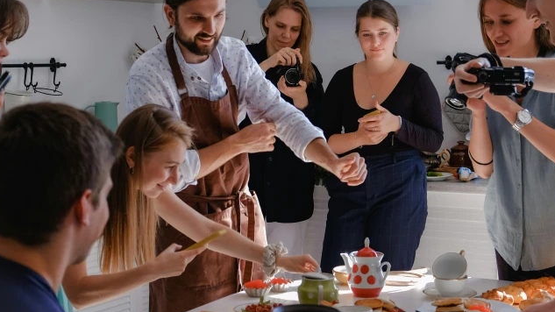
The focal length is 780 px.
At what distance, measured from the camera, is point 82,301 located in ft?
5.75

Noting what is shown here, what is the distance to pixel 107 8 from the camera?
14.0 ft

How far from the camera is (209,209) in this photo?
2.41 meters

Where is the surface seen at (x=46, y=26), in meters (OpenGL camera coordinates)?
(-1.16, 0.65, -3.93)

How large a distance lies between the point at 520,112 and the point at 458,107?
1.19 feet

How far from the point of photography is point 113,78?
4.33 m

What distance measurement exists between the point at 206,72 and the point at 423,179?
1.26 metres

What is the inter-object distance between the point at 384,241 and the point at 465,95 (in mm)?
1063

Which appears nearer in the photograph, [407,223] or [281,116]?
[281,116]

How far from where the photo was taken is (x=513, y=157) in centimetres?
235

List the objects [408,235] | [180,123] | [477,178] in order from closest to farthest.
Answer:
1. [180,123]
2. [408,235]
3. [477,178]

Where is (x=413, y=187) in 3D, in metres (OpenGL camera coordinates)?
(0.57, -0.13, -3.29)

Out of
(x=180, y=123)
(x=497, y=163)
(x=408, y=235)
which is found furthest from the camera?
(x=408, y=235)

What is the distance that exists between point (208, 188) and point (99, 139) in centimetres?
132

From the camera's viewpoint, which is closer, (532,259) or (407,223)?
(532,259)

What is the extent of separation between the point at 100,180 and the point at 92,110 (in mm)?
3231

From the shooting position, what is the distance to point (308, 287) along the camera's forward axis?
1.90 meters

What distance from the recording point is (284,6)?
3447mm

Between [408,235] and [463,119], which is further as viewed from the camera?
[463,119]

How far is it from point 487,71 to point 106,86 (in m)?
2.65

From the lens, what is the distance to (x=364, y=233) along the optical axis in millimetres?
3269

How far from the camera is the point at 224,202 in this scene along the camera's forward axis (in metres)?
2.43

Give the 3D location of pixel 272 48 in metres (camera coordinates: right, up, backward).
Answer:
(-0.02, 0.48, -3.52)
